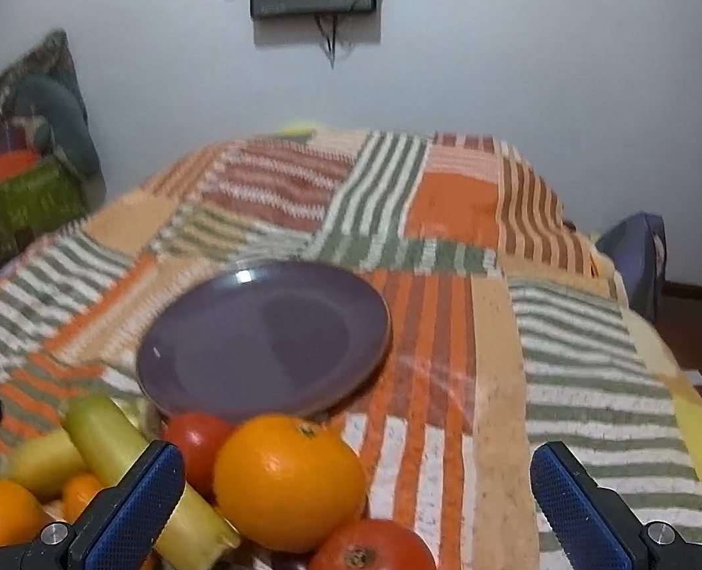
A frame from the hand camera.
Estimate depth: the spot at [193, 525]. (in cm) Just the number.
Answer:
13.8
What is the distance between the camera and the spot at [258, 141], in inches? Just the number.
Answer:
25.0
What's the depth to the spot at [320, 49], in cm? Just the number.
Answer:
118.6
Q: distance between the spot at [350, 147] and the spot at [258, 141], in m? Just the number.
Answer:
0.150
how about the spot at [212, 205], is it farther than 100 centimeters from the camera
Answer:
no
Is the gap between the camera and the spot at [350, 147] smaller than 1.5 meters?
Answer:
yes
